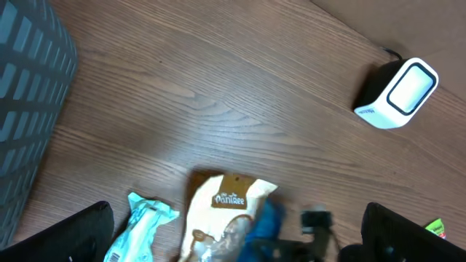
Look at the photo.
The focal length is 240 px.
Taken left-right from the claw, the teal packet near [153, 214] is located 11.8 centimetres to the left.
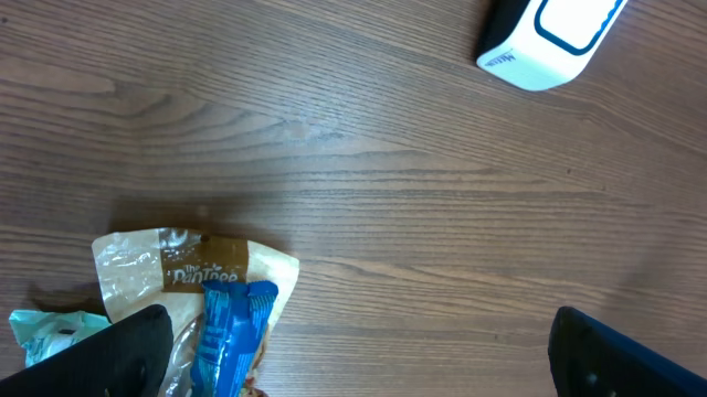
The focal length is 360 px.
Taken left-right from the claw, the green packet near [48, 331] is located 22.4 centimetres to the left.
